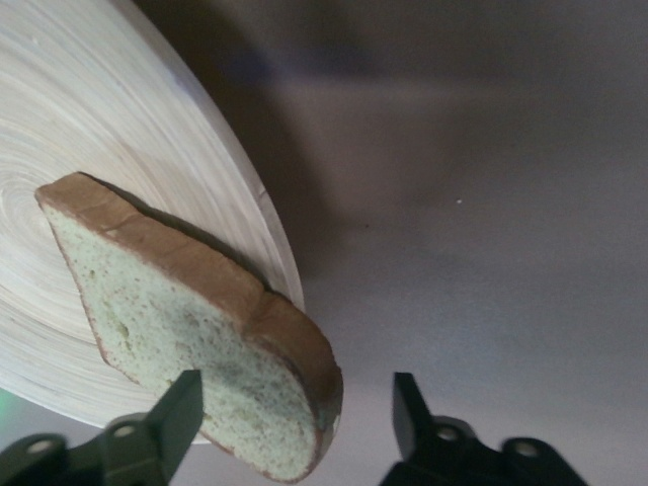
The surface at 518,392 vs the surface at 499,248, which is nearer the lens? the surface at 499,248
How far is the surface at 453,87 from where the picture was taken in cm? 12.1 centimetres
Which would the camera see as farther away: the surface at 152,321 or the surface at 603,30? the surface at 152,321
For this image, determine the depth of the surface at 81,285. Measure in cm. 17.8 centimetres
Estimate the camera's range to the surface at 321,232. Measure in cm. 16.7 centimetres
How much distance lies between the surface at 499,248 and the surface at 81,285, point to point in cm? 18.2 centimetres
